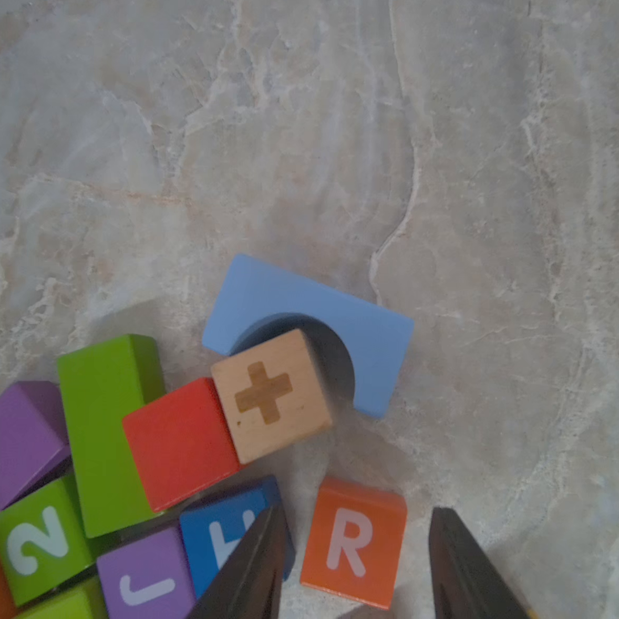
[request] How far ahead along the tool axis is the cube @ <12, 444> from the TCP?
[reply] Looks like 3cm.
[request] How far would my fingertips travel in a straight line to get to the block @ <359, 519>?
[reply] The gap is 2cm.
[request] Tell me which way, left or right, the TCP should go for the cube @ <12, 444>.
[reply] For the cube @ <12, 444>, it's left.
